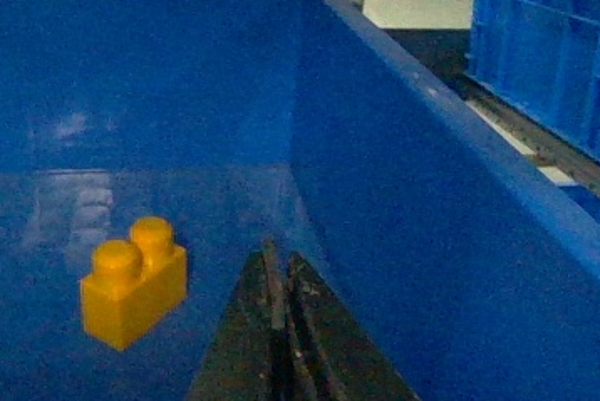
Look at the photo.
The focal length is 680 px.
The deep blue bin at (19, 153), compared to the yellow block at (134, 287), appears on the left side in the image.
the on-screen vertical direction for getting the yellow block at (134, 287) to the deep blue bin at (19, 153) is up
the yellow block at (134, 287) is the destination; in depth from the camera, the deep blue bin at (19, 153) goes closer
